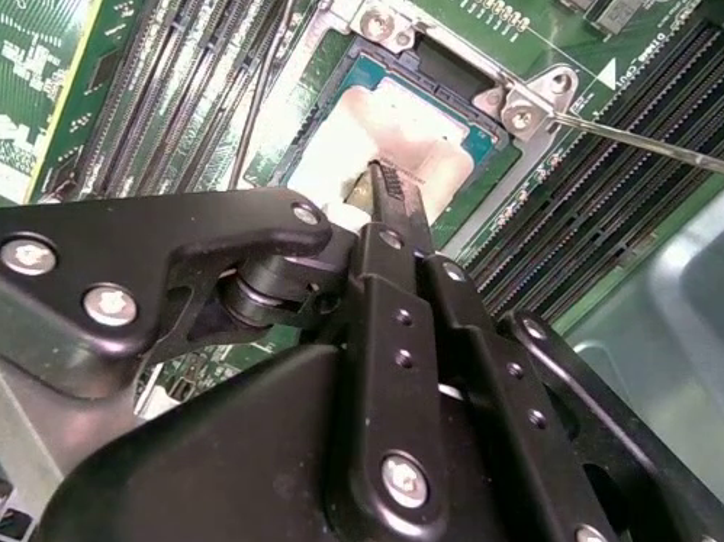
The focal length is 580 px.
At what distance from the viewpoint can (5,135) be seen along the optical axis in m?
0.168

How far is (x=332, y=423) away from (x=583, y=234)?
0.430ft

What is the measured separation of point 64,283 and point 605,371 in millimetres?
167

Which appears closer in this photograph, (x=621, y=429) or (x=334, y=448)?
(x=334, y=448)

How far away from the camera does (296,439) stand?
0.238ft

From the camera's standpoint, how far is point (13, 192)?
0.179m

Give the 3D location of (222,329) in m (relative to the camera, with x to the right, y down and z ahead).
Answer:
(-0.027, 0.011, 0.111)

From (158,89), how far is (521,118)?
101 millimetres

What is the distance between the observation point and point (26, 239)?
7.4 cm

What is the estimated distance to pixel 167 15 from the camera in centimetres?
14.5

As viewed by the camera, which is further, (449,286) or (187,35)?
(187,35)

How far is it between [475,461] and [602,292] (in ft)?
0.424

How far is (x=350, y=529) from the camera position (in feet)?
0.205

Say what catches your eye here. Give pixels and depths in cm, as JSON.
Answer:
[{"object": "thin socket lever", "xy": [669, 149], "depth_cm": 11.8}, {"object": "cpu", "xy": [350, 138], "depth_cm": 15.9}]

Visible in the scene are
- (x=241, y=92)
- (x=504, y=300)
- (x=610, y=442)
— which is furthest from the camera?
(x=504, y=300)

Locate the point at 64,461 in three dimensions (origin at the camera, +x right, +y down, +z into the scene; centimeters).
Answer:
(-3.3, 2.1, 6.3)

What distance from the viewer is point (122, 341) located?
6.9cm

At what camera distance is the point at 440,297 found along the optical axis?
12.0 centimetres
